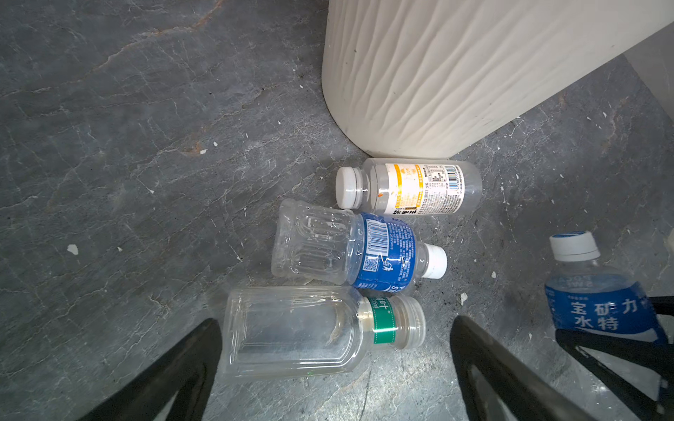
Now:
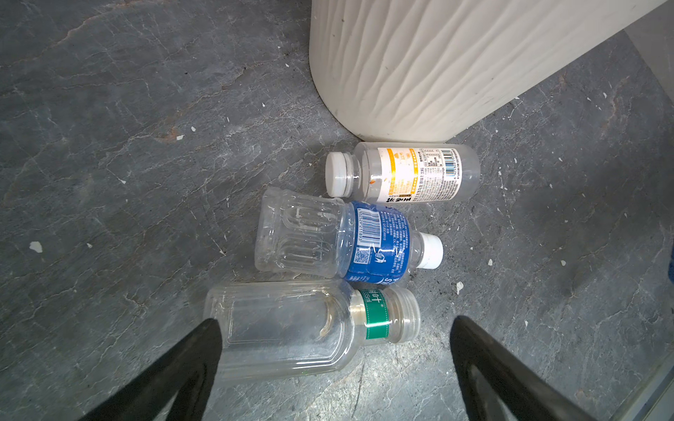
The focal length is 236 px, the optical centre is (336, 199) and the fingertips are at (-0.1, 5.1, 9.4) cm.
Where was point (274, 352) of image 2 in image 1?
[286, 354]
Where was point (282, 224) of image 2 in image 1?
[297, 233]
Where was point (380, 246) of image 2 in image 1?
[388, 255]
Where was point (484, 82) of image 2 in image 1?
[484, 106]
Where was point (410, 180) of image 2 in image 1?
[415, 194]
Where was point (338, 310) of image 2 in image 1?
[348, 315]
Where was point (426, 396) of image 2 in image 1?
[431, 404]
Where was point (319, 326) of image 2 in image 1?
[328, 331]
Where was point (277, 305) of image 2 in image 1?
[289, 309]
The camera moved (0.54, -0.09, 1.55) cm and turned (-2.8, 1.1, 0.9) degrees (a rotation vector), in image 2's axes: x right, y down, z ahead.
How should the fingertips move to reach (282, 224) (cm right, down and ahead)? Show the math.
In image 1: (297, 233)
Lens distortion: small
Without the rotation = (297, 233) rotated by (2.8, -1.1, -0.9) degrees = (293, 222)
Disparity in x = 293 − 282 = 11 px
Pixels from centre = 293 − 336 = -43 px
Depth = (focal length × move right − pixels from centre × move ahead) ÷ disparity = (236 × 0.54 − (-43) × 1.55) ÷ 11 = (127.44 − (-66.65)) ÷ 11 = 194.09 ÷ 11 = 17.6 cm
Right of the camera ≈ -4.0 cm
Down from the camera ≈ 1.7 cm
Offset = (right, down, depth) − fingertips = (-4.0, 1.7, 17.6) − (-0.1, 5.1, 9.4) = (-3.9, -3.4, 8.2) cm
Would the fingertips close on that exact spot? no
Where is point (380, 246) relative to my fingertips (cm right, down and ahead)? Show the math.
In image 1: (388, 255)
Lens distortion: small
Without the rotation = (388, 255) rotated by (2.8, -1.1, -0.9) degrees = (384, 242)
Disparity in x = 384 − 380 = 4 px, too small to triangulate
Depth ≈ 18.0 cm
Right of the camera ≈ 3.4 cm
Down from the camera ≈ 3.4 cm
Offset = (right, down, depth) − fingertips = (3.4, 3.4, 18.0) − (-0.1, 5.1, 9.4) = (3.5, -1.7, 8.6) cm
Would the fingertips close on that exact spot? no
